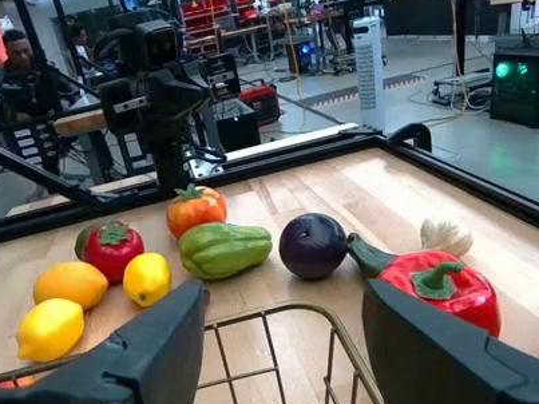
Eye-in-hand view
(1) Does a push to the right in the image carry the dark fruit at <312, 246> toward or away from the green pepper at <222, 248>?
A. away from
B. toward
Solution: A
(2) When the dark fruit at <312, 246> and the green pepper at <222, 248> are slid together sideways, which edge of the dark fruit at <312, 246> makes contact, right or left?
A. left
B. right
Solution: A
